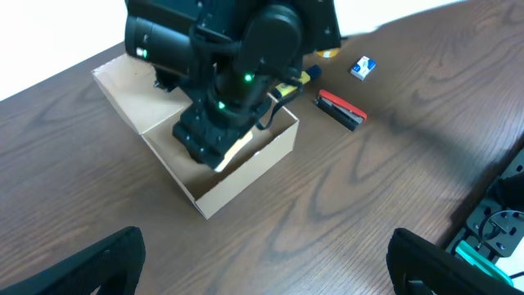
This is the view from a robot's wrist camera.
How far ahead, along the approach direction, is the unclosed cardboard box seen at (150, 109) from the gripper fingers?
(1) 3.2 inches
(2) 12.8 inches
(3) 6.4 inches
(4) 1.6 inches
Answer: 2
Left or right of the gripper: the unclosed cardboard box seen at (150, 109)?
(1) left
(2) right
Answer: 1
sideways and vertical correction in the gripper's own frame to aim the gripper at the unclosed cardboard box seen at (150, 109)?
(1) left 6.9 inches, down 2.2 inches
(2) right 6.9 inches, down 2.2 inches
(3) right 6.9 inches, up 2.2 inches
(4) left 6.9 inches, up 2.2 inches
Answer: 1
